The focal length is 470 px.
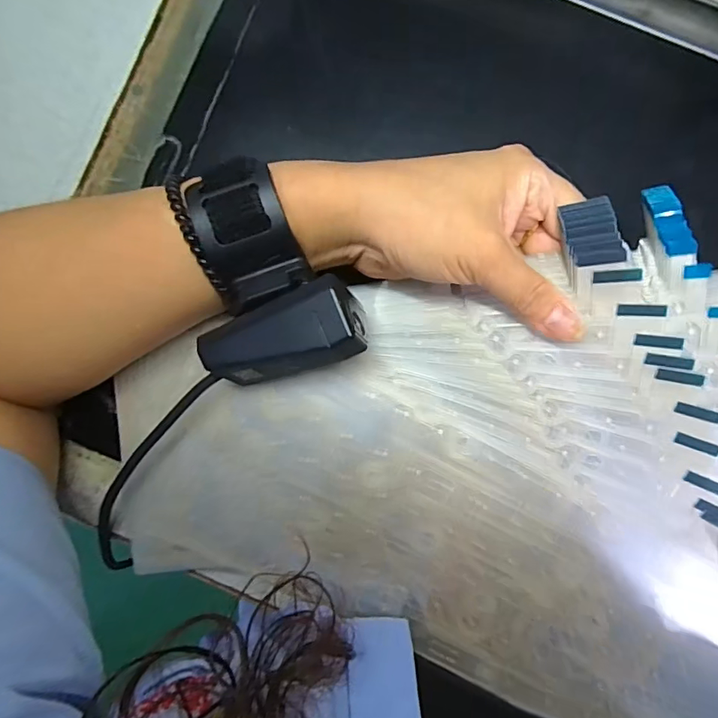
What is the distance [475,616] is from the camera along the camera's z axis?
228 mm

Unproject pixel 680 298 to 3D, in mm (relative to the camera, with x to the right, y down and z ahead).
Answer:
(141, -26, 187)

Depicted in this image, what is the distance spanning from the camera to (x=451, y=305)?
0.22 m

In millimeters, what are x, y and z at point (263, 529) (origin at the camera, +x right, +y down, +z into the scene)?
(-46, 87, 241)

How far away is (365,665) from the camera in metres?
0.20

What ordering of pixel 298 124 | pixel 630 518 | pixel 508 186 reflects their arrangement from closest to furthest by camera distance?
pixel 508 186 → pixel 630 518 → pixel 298 124

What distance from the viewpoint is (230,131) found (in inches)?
10.60

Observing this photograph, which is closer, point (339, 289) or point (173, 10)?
point (339, 289)

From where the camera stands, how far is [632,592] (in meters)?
0.22

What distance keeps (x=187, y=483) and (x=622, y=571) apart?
0.742 ft

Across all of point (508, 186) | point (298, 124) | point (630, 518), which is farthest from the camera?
point (298, 124)

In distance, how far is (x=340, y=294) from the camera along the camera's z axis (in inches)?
7.84

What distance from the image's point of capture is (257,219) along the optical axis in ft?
0.64

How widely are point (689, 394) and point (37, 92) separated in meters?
0.37

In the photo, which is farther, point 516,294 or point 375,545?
point 375,545

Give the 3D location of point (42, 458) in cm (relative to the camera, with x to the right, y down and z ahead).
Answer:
(-14.8, 4.8, 24.4)

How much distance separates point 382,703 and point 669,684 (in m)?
0.15

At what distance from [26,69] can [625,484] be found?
383 millimetres

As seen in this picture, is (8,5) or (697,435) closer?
(697,435)

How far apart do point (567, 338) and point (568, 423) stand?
0.04 m

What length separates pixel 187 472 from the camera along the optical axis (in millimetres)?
252

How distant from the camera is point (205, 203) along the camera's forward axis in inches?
7.72

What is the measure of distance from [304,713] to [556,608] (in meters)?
0.13
